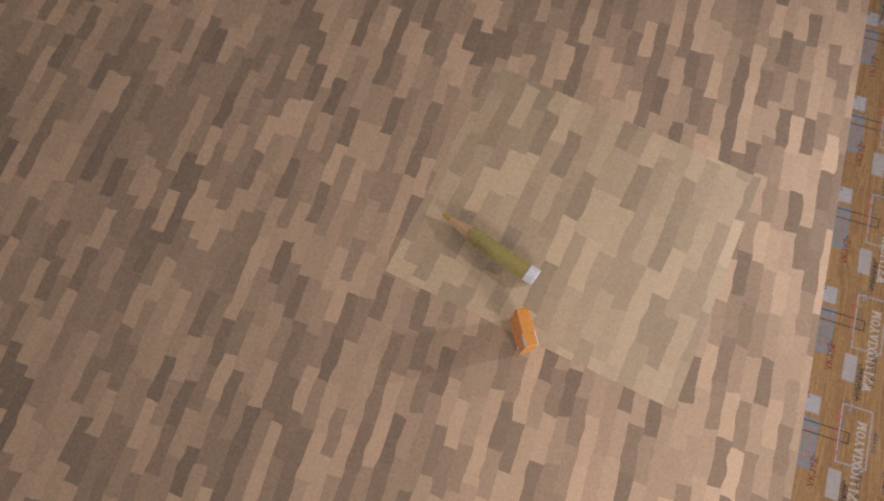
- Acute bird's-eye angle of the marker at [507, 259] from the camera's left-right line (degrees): 36
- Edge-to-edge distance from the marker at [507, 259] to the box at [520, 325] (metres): 0.03
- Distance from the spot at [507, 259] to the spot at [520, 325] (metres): 0.09
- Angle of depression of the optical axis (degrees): 74
